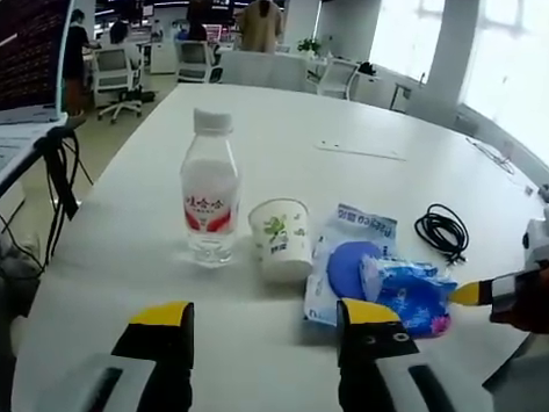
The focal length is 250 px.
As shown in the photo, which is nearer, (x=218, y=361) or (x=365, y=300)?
(x=218, y=361)

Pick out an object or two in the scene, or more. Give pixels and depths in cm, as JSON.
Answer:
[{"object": "red label", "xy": [212, 217], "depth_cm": 21.3}, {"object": "flat blue-and-white pouch", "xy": [342, 259], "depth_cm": 29.1}, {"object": "white table", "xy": [272, 384], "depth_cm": 17.5}]

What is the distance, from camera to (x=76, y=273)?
210 mm

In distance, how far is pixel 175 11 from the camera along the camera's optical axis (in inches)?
153.50

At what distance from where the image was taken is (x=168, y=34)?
158.19 inches

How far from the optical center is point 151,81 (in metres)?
3.649

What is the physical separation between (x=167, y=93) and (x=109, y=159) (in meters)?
1.913

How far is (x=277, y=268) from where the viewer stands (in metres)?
0.239

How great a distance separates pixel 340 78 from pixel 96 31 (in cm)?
457.6

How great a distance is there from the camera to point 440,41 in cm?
211.3

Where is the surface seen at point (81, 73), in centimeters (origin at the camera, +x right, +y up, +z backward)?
(-242.9, 165.2, -203.0)

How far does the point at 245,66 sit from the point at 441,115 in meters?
2.304

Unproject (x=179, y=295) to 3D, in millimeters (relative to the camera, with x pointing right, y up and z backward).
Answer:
(-98, -94, -230)

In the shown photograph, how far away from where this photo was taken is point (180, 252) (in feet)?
0.900

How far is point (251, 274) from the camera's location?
269 mm

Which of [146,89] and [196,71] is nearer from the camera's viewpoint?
[196,71]

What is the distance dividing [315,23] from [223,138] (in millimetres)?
6277

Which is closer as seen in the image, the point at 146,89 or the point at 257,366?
the point at 257,366
